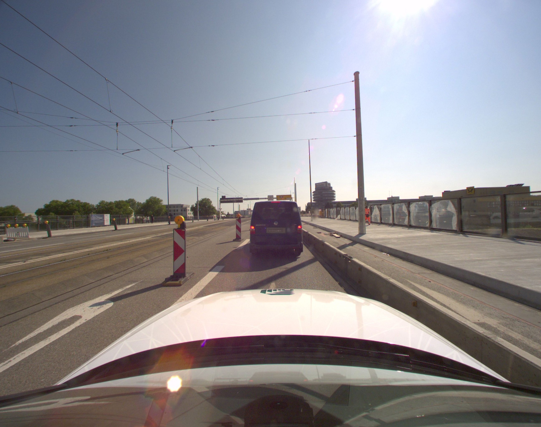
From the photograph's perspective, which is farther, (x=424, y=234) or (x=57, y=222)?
(x=57, y=222)

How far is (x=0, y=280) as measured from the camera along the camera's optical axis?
4.29m

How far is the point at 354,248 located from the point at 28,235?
24783 mm

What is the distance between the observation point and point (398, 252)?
718 centimetres

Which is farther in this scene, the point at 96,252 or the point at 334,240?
the point at 334,240

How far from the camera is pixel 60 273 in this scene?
476 centimetres

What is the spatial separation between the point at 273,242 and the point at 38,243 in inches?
659

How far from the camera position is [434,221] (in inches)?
485

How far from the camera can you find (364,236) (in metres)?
10.8

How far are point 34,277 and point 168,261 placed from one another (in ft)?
9.31

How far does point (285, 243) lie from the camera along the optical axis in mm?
6794

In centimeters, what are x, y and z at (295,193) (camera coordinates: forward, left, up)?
(5758, -602, 539)

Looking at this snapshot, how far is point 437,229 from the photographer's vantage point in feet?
39.8

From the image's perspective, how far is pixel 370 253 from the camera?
305 inches

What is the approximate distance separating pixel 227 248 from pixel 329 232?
30.8ft

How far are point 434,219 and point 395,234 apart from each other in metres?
3.65

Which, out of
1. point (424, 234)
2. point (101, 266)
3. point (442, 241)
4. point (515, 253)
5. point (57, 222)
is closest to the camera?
point (101, 266)

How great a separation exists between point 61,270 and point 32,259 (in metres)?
2.77

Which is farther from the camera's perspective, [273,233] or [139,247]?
[139,247]

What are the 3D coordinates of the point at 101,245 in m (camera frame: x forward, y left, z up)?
(9.41, 8.05, -1.51)

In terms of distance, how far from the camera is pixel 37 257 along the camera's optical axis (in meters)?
6.86

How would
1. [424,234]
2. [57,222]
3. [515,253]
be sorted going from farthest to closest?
1. [57,222]
2. [424,234]
3. [515,253]

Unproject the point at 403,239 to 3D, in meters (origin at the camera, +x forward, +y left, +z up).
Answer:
(9.24, -5.89, -1.22)
